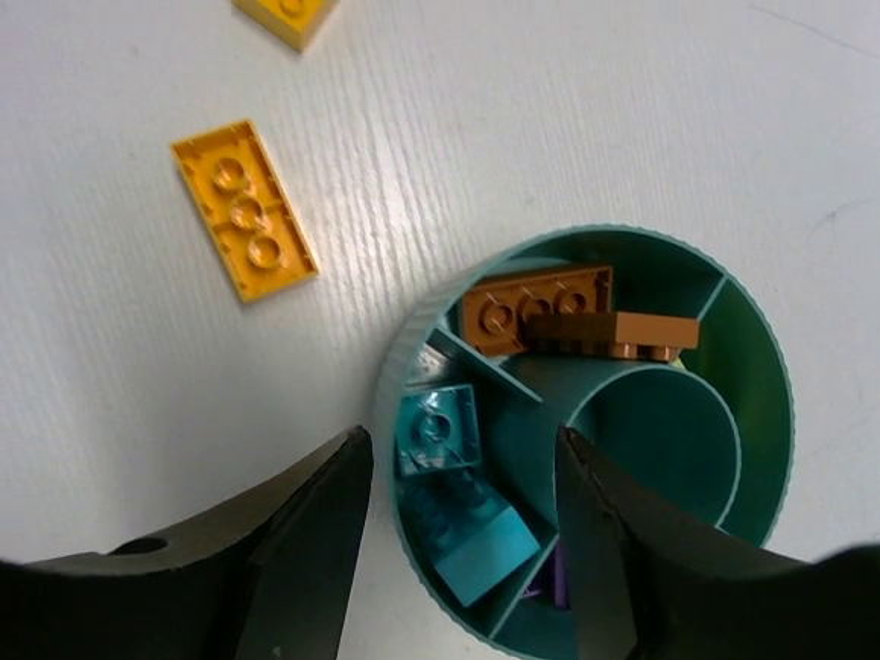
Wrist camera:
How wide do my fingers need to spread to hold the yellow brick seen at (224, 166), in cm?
3.2 centimeters

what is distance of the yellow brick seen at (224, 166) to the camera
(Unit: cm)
23.1 centimeters

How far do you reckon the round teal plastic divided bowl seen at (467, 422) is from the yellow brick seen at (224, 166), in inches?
5.4 inches

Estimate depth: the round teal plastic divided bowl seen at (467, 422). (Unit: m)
0.230 meters

